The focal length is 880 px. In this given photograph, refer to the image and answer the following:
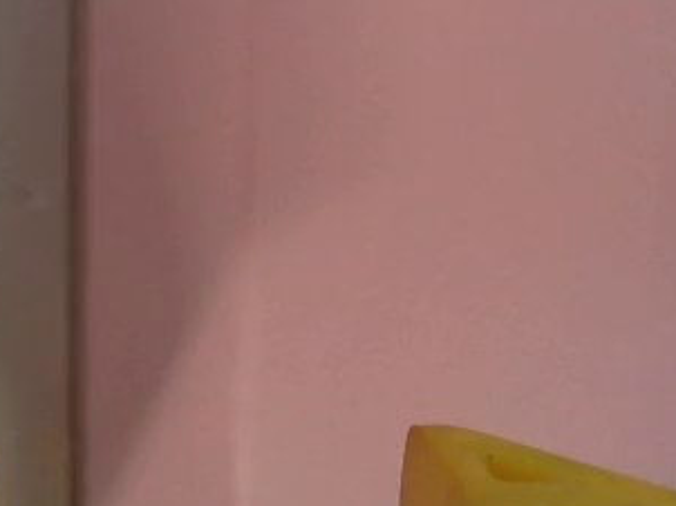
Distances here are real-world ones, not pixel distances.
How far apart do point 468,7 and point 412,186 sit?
0.096 feet

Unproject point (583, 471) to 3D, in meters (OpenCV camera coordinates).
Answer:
(0.021, 0.019, 0.085)

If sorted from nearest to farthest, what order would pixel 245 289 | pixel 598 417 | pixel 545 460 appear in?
pixel 545 460
pixel 245 289
pixel 598 417

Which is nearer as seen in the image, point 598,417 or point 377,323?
point 377,323

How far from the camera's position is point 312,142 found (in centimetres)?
12.3

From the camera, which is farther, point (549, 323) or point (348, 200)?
point (549, 323)

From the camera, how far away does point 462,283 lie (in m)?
0.15

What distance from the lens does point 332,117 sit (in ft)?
0.41

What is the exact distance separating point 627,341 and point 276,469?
0.09m

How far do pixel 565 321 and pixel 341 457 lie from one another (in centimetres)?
5.7

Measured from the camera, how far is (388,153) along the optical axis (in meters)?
0.13

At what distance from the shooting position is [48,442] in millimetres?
105

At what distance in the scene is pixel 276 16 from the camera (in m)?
0.11

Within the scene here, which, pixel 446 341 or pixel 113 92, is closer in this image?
pixel 113 92

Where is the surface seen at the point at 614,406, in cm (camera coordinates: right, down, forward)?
(5.6, 3.1, 19.7)

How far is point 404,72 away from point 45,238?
2.38 inches

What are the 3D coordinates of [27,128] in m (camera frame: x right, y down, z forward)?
(-0.034, -0.014, 0.093)

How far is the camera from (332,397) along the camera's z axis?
138mm

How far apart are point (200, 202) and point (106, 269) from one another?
15 mm

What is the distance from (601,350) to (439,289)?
0.05m

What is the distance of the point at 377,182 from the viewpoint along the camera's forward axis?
0.13 metres

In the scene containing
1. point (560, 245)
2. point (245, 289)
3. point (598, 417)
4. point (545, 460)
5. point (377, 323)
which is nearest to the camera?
point (545, 460)

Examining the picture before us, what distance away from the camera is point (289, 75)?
0.12 meters
